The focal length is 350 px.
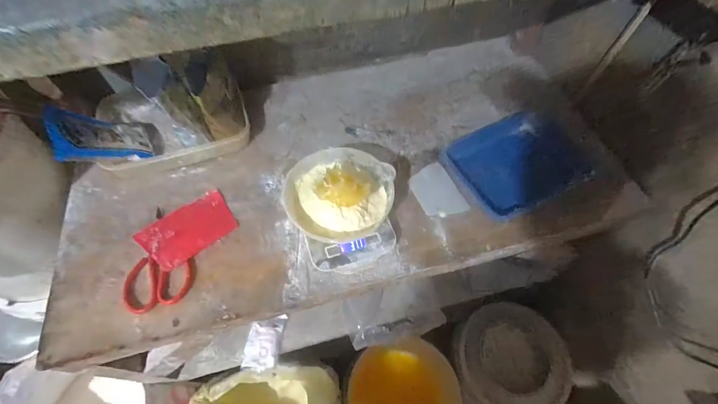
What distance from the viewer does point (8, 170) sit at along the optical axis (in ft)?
1.807

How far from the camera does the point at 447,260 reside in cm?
55.7

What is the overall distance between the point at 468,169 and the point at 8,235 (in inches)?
32.10

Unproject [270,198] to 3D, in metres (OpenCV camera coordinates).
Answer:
(-0.162, -0.007, 0.633)

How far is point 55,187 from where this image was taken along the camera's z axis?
2.158 ft

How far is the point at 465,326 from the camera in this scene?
1.003m

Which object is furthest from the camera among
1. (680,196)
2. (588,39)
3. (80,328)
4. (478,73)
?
(478,73)

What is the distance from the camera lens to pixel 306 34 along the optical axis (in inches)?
28.97

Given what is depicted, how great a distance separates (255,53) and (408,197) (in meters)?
0.436

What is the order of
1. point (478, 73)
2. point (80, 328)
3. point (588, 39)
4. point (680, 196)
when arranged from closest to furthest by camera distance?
point (80, 328)
point (680, 196)
point (588, 39)
point (478, 73)

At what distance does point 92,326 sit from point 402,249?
0.480 metres

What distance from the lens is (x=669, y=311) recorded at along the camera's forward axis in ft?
2.112

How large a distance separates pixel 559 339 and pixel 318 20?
969 millimetres

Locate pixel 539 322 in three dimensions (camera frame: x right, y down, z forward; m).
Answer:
(0.491, 0.329, 0.945)

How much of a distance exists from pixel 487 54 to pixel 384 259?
1.901ft

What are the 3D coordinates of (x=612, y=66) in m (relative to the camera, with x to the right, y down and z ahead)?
(0.449, -0.240, 0.614)

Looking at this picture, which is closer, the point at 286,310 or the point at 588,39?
the point at 286,310

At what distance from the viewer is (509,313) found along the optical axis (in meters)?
0.972

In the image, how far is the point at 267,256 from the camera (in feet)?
1.864

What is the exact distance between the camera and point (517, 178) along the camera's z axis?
0.630 metres

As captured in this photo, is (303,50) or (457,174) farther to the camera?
(303,50)

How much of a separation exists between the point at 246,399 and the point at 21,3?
1.068 meters

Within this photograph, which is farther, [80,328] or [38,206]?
[38,206]
